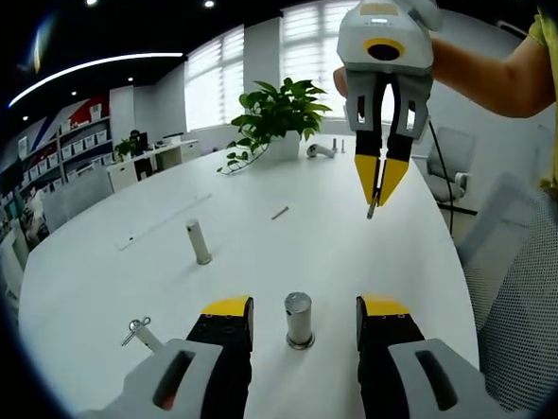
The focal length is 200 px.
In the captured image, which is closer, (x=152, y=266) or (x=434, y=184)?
(x=152, y=266)

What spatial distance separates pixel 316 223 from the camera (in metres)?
0.350

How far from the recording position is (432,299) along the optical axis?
16.4 centimetres

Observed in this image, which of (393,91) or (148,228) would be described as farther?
(148,228)

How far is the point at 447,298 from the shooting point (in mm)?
156

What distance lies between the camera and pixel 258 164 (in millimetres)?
811

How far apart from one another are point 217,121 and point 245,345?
145.56 inches

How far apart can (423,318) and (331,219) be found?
0.776 feet

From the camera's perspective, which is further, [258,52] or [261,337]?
[258,52]

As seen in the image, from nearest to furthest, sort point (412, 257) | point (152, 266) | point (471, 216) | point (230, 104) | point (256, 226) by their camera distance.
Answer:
point (412, 257), point (152, 266), point (256, 226), point (471, 216), point (230, 104)

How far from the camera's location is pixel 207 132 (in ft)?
11.001

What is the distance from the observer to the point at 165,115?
3.924 meters

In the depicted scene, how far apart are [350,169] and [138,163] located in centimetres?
382.2

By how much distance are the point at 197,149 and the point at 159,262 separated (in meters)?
3.098

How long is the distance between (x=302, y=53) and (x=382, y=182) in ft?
8.810

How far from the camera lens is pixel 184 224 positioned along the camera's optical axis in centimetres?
38.9

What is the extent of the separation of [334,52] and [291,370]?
2676mm

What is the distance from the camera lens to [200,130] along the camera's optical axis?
3.439 m

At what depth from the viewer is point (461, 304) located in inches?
5.55

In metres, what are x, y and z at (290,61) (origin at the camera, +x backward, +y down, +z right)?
(-2.093, -1.947, 0.093)

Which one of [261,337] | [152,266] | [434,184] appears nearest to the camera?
[261,337]

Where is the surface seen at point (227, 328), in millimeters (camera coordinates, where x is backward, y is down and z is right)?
(-72, 50, -23)

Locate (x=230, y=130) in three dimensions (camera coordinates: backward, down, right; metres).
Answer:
(-3.055, -1.301, -0.828)
